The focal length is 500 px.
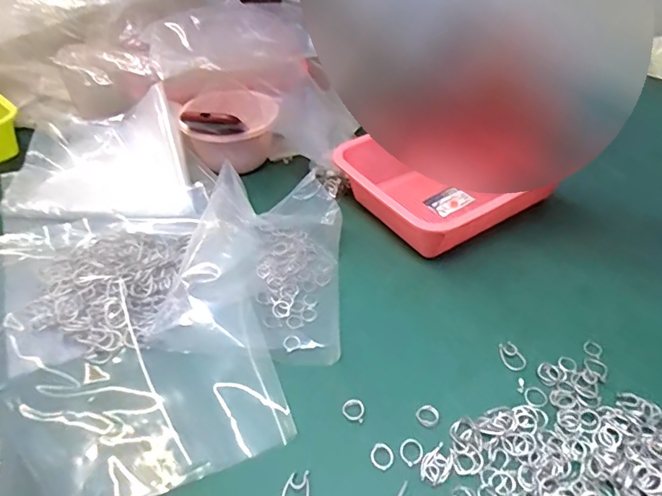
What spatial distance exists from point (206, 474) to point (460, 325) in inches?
11.89

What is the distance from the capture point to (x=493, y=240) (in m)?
0.67

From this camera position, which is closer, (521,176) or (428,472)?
(428,472)

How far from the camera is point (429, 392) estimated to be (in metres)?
0.50

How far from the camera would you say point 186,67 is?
72.0 centimetres

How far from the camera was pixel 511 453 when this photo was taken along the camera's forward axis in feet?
1.48

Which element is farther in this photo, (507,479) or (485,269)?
(485,269)

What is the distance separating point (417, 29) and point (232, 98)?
1.205 feet

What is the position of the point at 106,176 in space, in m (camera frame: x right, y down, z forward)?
(-0.328, -0.104, 0.740)

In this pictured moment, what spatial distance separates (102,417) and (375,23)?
774 millimetres

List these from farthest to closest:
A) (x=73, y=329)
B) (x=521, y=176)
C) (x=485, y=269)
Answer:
(x=521, y=176) > (x=485, y=269) > (x=73, y=329)

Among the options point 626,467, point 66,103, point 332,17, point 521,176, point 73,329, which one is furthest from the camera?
point 332,17

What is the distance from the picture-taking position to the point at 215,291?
1.704 ft

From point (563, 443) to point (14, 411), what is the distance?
52.0 centimetres

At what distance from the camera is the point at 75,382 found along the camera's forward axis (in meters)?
0.52

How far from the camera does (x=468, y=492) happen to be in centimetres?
42.7

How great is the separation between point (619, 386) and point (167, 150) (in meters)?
0.61

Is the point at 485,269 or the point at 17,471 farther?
the point at 485,269

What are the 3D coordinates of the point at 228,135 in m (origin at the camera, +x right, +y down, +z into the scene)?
(-0.143, -0.157, 0.705)

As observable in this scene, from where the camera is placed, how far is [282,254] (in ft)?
2.12

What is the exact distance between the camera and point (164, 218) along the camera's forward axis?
2.295 feet

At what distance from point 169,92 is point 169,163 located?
100 millimetres

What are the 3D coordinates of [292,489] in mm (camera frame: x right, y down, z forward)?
(-33, 207, 432)
